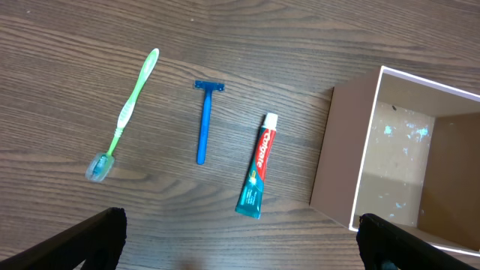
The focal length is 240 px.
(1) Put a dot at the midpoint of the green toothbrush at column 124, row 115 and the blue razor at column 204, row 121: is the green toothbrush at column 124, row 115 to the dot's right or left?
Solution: Left
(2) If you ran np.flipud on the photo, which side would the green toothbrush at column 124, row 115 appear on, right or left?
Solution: Left
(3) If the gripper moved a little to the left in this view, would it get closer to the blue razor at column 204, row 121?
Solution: Yes
